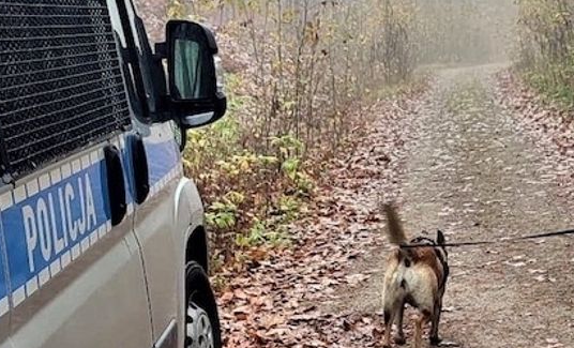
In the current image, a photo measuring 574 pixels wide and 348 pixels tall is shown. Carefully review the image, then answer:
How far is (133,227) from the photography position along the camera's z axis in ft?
11.1

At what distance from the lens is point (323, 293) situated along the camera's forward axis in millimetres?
6838

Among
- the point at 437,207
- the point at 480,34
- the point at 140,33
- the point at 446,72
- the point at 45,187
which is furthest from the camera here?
the point at 480,34

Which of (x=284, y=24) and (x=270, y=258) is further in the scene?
(x=284, y=24)

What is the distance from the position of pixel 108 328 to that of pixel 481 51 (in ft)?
121

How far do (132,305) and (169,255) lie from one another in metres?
0.72

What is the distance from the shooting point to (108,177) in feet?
10.1

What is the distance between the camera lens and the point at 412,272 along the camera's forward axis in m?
5.02

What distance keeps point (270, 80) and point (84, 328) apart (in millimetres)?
8820

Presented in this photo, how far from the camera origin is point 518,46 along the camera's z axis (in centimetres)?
2510

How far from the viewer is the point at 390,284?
506 centimetres

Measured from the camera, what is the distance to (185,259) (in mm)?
4402

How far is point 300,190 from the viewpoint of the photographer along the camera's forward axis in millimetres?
10213

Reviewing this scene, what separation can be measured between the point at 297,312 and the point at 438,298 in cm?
157

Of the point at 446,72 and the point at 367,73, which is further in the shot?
the point at 446,72

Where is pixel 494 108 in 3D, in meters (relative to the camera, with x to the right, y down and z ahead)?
(4.48, -1.41, 18.46)

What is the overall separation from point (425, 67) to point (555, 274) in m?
24.8

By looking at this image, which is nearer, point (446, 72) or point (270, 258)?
point (270, 258)

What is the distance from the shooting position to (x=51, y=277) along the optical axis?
247 centimetres

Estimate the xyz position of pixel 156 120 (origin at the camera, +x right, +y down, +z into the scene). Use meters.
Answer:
(-0.55, -0.23, 3.89)

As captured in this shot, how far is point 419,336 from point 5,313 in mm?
3358

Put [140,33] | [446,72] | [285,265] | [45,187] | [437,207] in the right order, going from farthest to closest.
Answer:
[446,72] > [437,207] > [285,265] > [140,33] > [45,187]

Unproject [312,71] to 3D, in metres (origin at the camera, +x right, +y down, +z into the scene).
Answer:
(0.33, -1.35, 11.45)
